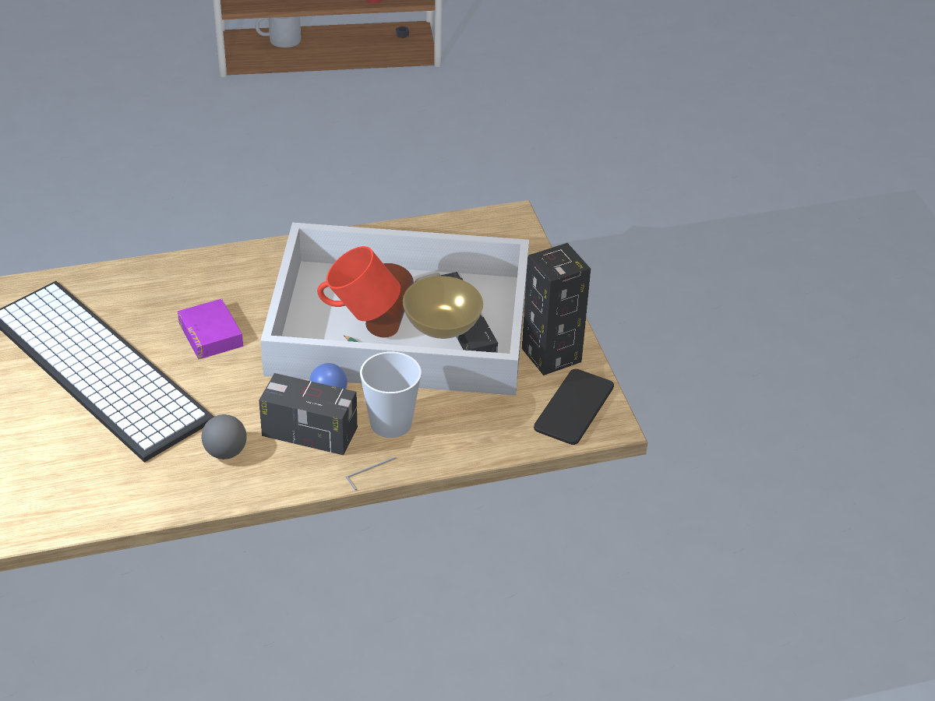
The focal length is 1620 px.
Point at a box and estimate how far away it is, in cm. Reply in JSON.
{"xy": [308, 413], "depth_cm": 240.0}
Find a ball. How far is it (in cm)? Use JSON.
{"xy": [224, 436], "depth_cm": 238.1}
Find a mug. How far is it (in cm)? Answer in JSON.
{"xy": [361, 284], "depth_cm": 251.9}
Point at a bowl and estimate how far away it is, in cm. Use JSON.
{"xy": [442, 306], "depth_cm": 262.5}
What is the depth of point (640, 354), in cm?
351.7
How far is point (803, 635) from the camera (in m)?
2.96
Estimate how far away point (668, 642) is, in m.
2.94
